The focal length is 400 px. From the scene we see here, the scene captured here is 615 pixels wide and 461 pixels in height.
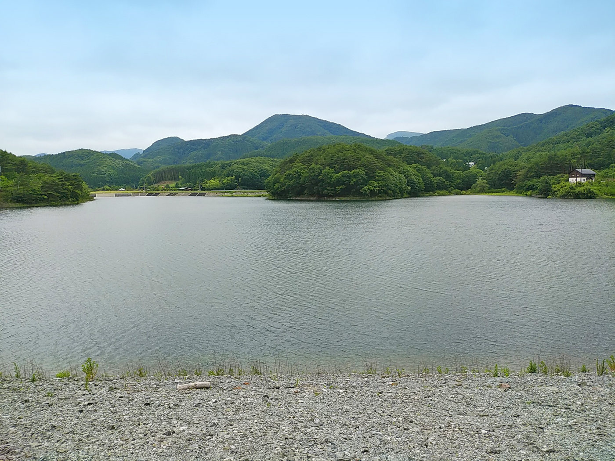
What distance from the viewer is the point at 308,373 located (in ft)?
30.1

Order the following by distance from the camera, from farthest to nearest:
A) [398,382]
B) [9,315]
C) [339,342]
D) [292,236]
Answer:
[292,236]
[9,315]
[339,342]
[398,382]

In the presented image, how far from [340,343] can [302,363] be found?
1659 millimetres

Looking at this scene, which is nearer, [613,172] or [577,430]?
[577,430]

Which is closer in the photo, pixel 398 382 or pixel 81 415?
pixel 81 415

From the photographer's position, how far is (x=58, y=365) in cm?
1002

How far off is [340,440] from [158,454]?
255cm

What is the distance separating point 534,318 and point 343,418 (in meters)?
8.97

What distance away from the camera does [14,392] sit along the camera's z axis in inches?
309

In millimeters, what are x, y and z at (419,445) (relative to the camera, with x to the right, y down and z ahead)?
(1563, 3011, 5578)

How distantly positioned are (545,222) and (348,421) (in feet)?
125

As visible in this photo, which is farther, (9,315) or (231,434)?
(9,315)

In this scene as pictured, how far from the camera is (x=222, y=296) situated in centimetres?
1608

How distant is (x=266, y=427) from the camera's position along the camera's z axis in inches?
245

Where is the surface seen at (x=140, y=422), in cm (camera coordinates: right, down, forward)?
(-270, 311, 646)

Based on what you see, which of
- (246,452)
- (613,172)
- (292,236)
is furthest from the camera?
(613,172)

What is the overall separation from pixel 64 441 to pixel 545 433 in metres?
7.09

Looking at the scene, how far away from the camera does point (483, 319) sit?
12.6 metres

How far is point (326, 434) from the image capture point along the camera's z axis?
5.98 meters

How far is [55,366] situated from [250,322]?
5420 mm

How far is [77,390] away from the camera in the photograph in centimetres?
788

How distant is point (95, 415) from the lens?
6.73 metres

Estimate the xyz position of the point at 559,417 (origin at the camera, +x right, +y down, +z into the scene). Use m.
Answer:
(3.98, 2.95, 6.29)
